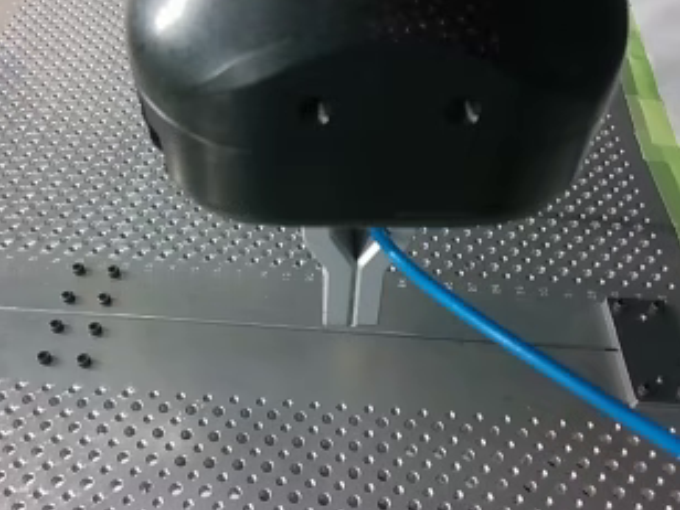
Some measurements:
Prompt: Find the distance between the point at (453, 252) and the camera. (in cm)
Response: 60.5 cm

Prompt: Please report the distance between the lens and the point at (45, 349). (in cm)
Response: 50.8 cm

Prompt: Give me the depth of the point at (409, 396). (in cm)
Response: 50.4 cm

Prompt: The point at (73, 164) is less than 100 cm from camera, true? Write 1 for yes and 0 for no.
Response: 1

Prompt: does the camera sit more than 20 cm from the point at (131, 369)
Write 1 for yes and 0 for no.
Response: 1

